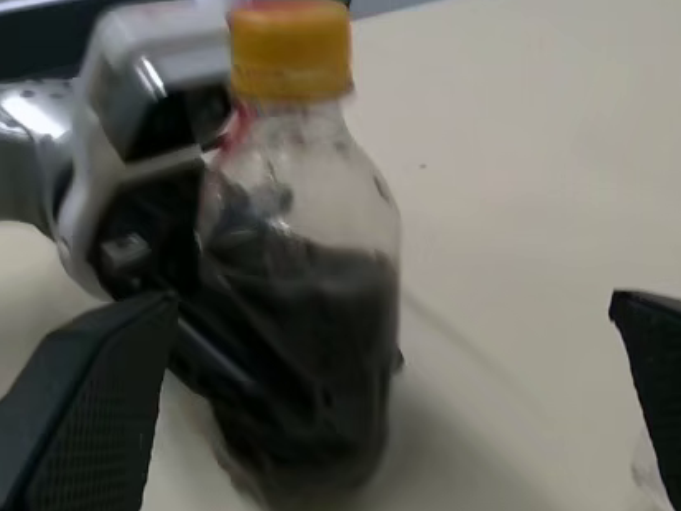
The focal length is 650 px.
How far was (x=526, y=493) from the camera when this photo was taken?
0.21 meters

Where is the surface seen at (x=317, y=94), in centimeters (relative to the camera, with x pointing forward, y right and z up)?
(15.3, -0.5, 3.8)

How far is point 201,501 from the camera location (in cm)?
22.3

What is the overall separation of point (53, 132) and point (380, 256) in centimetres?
13.7

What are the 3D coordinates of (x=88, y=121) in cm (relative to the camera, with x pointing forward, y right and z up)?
(20.0, -7.8, 4.2)

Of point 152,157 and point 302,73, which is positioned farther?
point 152,157

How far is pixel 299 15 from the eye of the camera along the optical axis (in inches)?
5.74

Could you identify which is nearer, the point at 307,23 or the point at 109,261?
the point at 307,23

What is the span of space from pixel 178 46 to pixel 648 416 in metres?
0.15

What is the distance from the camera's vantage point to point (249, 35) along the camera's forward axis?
0.482 feet

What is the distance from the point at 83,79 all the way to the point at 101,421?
0.15 metres

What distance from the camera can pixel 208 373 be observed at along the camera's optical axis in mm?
200

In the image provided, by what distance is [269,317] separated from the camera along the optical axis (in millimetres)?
176

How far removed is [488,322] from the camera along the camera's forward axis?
28.4cm

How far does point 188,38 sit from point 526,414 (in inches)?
6.83

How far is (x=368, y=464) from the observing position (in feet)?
0.70

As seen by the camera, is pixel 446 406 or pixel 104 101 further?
pixel 446 406

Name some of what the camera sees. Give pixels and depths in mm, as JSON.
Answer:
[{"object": "dark brown drink", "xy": [304, 350], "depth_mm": 181}]
